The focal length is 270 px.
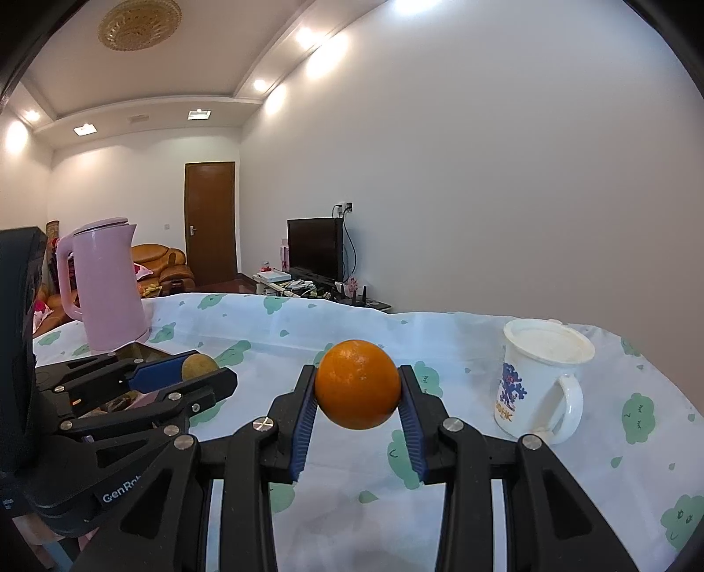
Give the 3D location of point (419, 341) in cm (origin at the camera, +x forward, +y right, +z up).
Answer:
(33.5, 8.2, -4.9)

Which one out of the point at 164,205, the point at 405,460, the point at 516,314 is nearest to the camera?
the point at 405,460

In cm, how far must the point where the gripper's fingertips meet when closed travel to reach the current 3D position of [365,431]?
13.2

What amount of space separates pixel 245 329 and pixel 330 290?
143.9cm

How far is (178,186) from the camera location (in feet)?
10.648

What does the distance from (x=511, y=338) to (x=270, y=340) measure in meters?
0.310

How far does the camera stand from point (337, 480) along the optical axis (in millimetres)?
176

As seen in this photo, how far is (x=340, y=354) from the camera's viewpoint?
0.353 ft

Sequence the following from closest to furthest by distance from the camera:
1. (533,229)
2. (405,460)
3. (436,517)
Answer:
(436,517), (405,460), (533,229)

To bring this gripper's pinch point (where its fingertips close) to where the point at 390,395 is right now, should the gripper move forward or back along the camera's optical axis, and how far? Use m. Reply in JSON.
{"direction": "back", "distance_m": 0.029}

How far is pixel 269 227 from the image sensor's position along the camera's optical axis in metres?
2.939

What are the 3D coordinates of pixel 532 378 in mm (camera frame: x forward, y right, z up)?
(184, 147, -62)

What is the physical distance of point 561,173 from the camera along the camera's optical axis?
75.6cm

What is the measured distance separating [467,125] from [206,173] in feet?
13.154

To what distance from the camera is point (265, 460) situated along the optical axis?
2.53 inches

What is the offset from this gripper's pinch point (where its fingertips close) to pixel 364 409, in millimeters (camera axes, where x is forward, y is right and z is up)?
(-32, 2, -4)

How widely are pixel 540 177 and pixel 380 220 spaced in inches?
38.84

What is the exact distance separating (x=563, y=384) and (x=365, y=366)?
0.175 metres

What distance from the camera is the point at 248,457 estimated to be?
60mm

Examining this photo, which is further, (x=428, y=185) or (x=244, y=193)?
(x=244, y=193)

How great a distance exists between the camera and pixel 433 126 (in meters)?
1.164

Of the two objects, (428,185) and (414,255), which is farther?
(414,255)

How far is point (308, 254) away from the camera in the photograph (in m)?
2.080

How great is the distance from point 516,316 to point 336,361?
1190 mm

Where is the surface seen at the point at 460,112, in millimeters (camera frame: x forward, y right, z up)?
(1024, 521, 951)

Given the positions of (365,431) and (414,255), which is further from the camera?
(414,255)

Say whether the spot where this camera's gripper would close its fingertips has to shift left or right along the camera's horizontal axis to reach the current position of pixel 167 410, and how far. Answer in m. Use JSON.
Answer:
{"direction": "left", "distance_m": 0.085}
